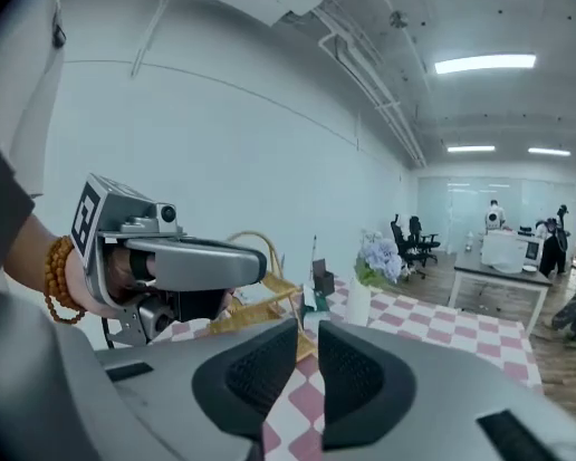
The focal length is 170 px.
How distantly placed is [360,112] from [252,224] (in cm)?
239.6

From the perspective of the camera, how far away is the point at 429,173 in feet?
11.982

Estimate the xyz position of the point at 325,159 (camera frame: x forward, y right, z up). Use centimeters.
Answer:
(172.6, 39.7, 79.0)

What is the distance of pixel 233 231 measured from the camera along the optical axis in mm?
1198

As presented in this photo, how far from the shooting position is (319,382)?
300 millimetres

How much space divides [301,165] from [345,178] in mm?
740

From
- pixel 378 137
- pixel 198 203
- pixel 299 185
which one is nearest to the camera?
pixel 198 203

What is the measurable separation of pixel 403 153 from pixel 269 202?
425.3cm

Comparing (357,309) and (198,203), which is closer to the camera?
(357,309)

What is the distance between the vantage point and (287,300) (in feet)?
2.294

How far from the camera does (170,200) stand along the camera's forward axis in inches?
36.41

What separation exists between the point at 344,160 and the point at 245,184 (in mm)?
1372

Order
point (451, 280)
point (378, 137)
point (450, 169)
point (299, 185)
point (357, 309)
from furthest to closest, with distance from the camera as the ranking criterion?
point (450, 169)
point (378, 137)
point (451, 280)
point (299, 185)
point (357, 309)

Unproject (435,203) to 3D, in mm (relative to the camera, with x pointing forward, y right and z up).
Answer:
(3548, 4044, 773)

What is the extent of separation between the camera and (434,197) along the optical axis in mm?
3562

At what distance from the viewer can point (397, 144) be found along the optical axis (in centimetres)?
324.5

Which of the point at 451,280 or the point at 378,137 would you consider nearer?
the point at 451,280

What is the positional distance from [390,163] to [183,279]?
150.86 inches

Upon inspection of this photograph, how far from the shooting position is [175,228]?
6.78 inches

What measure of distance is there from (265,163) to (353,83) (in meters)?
2.198

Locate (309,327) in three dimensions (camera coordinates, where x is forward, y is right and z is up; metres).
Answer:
(0.492, 0.065, -0.315)

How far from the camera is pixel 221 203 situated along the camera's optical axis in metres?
1.128

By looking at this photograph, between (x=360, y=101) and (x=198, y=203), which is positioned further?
(x=360, y=101)
